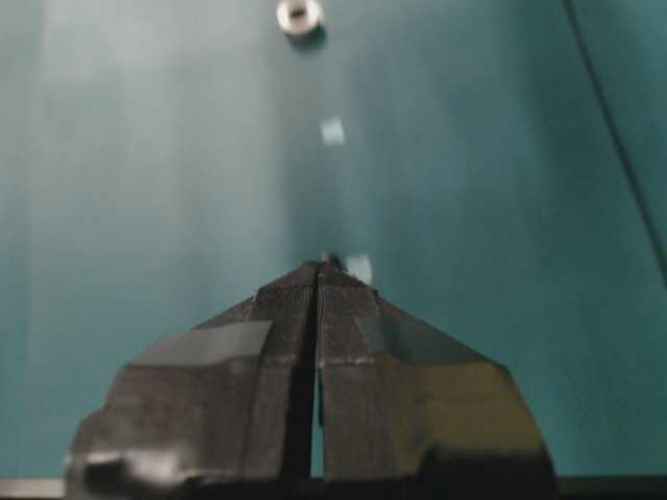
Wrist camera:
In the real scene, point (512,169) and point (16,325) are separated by 28.5 cm, point to point.
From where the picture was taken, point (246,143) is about 39.4 cm away.
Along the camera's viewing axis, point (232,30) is 42.3 cm out.
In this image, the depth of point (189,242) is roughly 37.6 cm.
